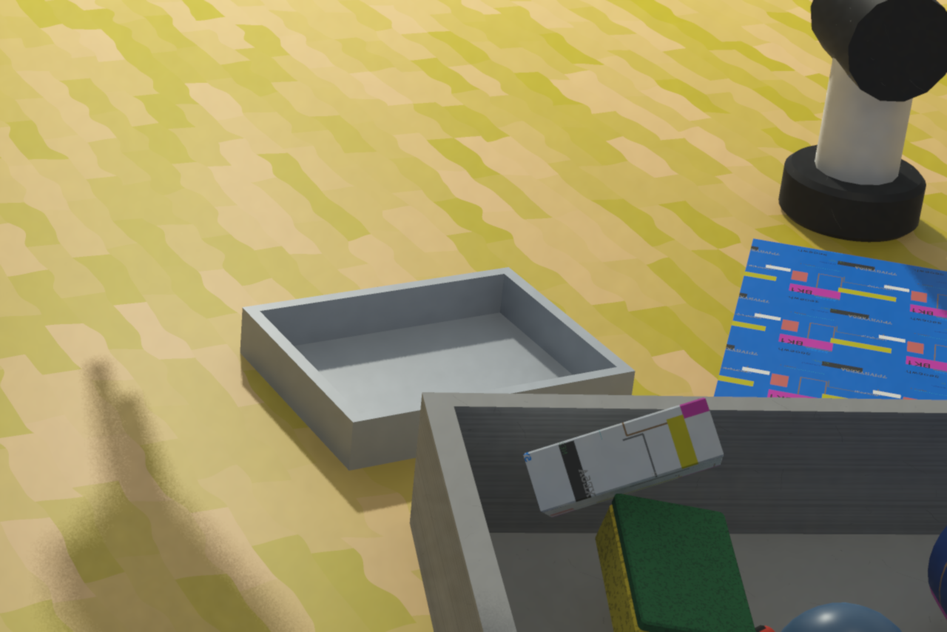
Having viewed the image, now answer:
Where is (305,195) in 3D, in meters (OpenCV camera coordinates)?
(-0.112, -0.081, 1.479)

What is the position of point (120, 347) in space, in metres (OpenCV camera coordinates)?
(-0.200, 0.018, 1.257)

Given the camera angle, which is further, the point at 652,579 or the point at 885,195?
the point at 885,195

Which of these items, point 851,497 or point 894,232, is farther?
point 894,232

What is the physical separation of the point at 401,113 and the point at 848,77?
0.342 meters

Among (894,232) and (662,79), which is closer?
(894,232)

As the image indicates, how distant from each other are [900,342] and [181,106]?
572 millimetres

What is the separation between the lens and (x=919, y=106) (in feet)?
5.752

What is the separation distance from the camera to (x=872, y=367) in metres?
1.282

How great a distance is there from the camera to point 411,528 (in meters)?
1.109

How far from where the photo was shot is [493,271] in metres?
1.328

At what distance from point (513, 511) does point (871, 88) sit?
0.488 meters

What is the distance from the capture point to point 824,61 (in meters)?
1.831

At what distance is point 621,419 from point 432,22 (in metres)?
0.798

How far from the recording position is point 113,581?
104.4 cm

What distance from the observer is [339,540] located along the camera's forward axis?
1095 millimetres

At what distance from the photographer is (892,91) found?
57.24 inches
